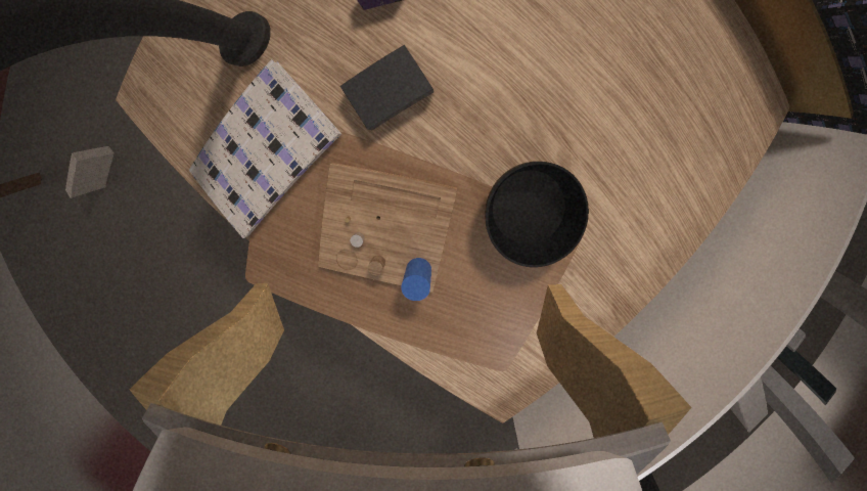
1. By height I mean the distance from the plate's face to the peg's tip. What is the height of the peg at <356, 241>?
13 millimeters
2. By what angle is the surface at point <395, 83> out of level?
0 deg
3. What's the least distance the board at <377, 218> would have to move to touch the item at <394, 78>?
56 millimeters
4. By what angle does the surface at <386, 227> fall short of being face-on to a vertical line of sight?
0 deg
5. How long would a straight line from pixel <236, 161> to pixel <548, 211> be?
478 millimeters
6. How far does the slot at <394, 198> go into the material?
3 millimeters
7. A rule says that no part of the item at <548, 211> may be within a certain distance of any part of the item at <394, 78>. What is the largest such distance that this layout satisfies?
141 millimeters
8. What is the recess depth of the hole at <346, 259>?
4 millimeters
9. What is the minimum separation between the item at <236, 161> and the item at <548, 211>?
220 millimeters
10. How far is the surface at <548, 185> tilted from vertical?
90 deg
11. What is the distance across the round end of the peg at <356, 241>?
19 millimeters
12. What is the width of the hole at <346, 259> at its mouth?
34 millimeters
